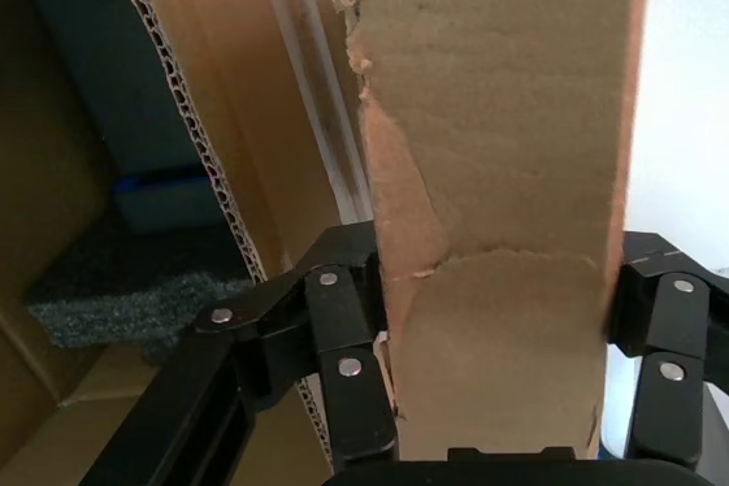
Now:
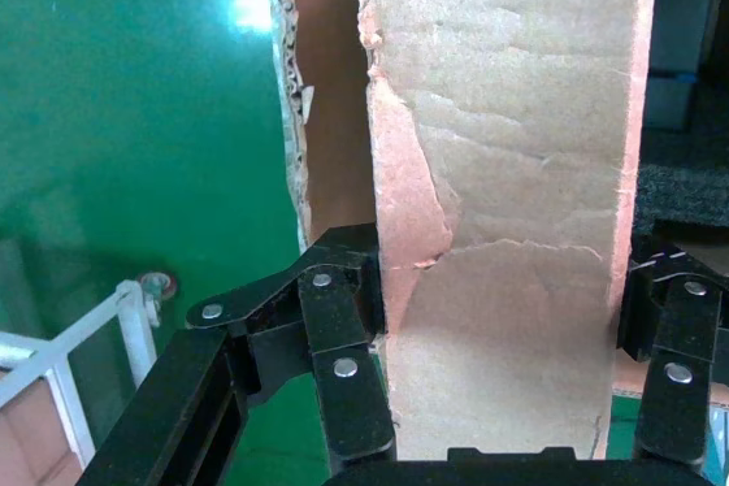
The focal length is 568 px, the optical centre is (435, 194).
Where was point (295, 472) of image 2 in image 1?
out of view
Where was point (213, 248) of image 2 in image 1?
hidden
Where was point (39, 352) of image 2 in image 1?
out of view
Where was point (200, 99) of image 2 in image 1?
hidden
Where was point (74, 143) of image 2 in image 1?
out of view
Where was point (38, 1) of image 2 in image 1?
out of view
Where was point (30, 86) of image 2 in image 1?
out of view
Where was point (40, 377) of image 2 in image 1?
out of view
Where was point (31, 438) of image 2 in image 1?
out of view
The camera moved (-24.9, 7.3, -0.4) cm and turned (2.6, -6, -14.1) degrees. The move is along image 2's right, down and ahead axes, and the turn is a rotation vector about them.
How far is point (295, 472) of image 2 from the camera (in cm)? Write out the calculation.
In image 1: out of view, so can't triangulate
Estimated depth: about 190.4 cm
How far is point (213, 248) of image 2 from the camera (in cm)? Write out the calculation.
In image 1: hidden, so can't triangulate
Estimated depth: about 157.0 cm
